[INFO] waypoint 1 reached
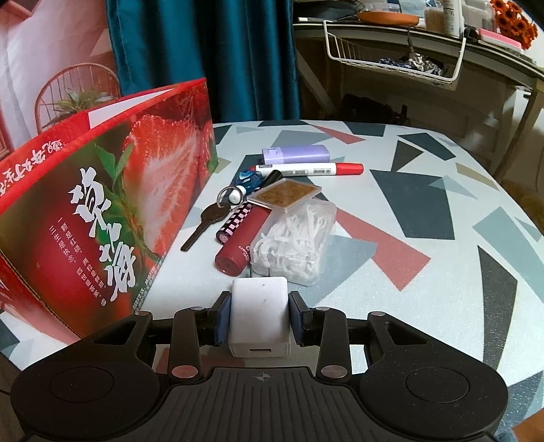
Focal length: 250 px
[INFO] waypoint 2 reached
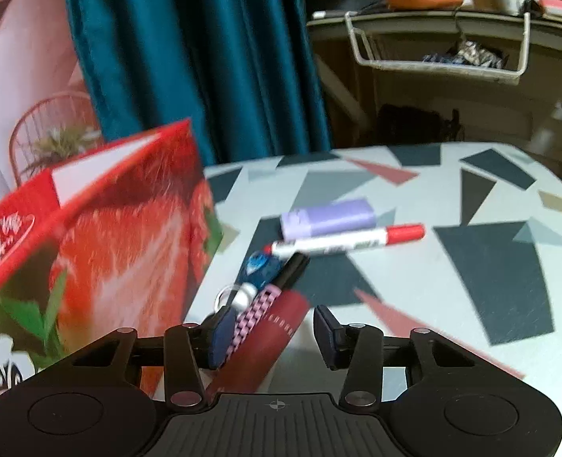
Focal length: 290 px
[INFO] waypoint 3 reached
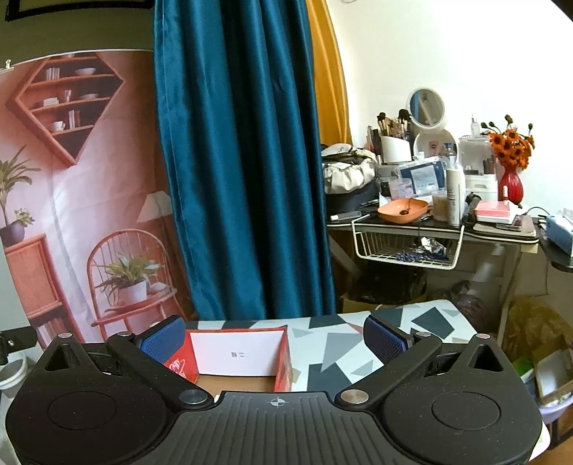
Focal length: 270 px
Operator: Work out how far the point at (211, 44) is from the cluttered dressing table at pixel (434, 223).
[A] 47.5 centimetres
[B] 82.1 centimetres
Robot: [B]
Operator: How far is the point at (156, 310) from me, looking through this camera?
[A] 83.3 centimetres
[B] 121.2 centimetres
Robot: [B]
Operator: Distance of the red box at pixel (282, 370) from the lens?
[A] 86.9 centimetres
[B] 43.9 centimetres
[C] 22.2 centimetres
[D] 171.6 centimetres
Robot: [B]
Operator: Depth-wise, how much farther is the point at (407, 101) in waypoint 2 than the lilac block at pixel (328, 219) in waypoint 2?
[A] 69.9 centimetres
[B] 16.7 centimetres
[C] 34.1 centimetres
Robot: [A]
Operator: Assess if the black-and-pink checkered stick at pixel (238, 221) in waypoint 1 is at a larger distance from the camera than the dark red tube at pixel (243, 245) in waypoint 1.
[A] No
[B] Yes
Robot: [B]
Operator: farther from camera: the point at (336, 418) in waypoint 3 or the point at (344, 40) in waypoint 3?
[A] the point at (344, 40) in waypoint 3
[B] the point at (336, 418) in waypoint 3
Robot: [A]
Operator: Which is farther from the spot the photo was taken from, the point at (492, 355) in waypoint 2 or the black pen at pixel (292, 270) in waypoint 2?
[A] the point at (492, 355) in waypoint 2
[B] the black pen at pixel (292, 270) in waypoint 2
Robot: [B]
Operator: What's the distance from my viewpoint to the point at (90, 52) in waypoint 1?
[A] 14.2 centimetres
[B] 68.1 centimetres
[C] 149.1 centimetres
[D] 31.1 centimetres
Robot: [B]
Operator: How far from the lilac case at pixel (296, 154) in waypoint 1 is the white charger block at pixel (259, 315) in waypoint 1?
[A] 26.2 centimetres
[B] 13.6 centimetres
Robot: [A]
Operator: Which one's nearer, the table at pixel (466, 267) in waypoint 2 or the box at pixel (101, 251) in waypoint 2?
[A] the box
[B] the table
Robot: [A]
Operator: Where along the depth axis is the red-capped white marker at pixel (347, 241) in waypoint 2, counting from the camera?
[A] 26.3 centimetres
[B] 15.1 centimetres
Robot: [A]
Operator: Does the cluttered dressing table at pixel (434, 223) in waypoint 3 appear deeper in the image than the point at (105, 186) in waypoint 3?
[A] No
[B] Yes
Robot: [A]
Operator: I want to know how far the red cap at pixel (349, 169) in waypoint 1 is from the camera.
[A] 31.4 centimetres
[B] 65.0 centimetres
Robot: [A]
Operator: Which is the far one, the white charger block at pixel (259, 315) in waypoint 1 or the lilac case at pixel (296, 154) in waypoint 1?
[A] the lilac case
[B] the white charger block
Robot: [A]
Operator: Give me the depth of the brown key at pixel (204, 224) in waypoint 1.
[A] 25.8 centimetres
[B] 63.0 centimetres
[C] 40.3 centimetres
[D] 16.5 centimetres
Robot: [A]
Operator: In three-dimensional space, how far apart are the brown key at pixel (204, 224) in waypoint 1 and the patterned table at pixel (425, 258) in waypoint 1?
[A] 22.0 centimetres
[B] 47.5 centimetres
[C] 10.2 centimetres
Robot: [A]
